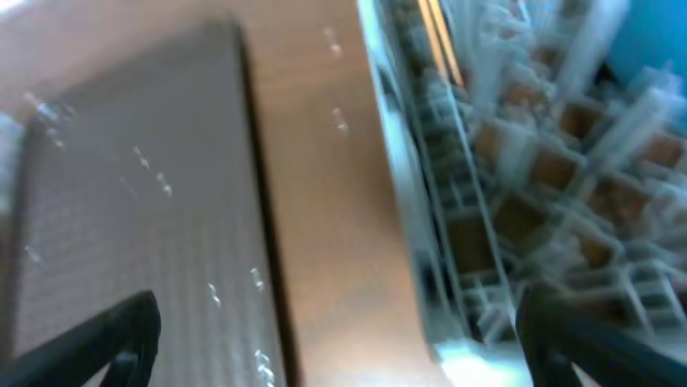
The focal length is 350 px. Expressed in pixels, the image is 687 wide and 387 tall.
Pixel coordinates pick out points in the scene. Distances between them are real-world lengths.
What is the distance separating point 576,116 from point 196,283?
1.006 feet

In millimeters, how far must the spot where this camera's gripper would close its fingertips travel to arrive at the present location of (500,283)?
146

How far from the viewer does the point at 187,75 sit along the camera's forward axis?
368 mm

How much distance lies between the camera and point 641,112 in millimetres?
153

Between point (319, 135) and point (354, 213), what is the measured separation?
0.250 ft

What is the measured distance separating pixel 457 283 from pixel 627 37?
0.501ft

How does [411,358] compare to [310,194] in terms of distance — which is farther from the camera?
[310,194]

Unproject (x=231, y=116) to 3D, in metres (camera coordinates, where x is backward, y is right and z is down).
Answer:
(-0.331, -0.104, -0.072)

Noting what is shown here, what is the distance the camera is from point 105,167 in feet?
1.20

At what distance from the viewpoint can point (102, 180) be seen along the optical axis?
362 millimetres

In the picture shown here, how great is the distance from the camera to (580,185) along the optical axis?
0.697 feet

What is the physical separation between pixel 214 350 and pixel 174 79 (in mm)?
279

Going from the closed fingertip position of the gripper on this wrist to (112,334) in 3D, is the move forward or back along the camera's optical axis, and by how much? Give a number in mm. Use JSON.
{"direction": "back", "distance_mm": 21}

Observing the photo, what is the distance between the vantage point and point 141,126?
0.37 m

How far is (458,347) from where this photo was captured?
15.0 centimetres

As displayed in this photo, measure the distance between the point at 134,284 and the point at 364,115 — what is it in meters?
0.25

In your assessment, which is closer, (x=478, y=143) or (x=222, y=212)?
(x=478, y=143)

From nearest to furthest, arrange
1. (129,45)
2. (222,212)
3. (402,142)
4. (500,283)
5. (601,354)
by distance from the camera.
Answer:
(601,354)
(402,142)
(500,283)
(222,212)
(129,45)

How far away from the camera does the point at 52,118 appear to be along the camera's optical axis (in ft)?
1.38

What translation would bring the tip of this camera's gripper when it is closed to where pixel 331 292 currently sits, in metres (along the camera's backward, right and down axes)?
(-0.158, -0.006, 0.038)

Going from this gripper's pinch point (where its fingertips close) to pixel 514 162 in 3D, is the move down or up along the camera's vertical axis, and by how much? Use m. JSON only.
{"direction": "up", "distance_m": 0.054}

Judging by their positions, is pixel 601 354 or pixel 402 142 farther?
pixel 402 142

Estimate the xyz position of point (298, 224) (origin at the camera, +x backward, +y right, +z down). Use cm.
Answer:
(-27.7, -3.3, 2.5)

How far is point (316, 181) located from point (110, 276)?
215mm

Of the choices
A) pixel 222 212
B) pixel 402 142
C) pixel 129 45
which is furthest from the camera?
pixel 129 45

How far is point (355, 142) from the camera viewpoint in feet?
0.93

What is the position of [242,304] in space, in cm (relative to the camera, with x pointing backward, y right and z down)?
(-26.9, -7.6, 8.7)
